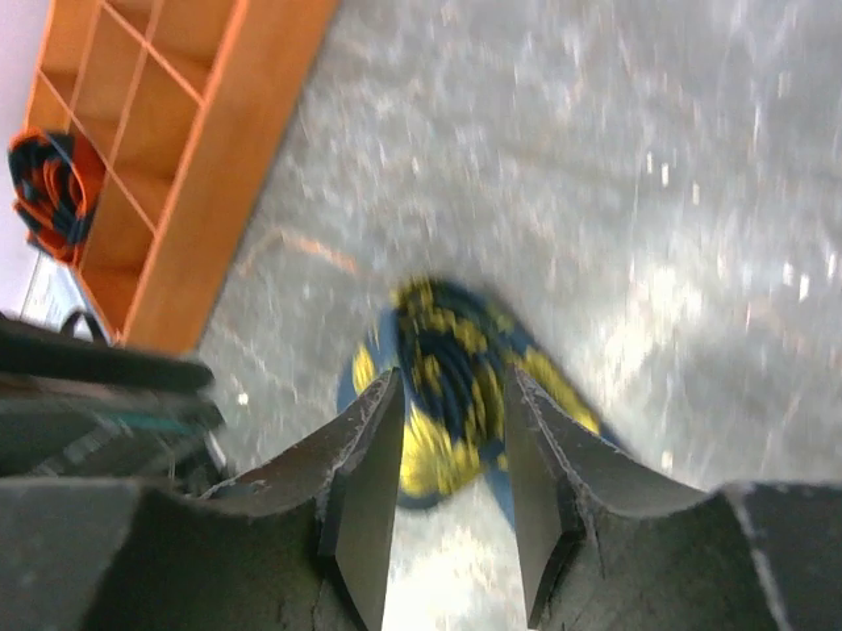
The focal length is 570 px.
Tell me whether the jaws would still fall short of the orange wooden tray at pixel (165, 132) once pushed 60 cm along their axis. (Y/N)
N
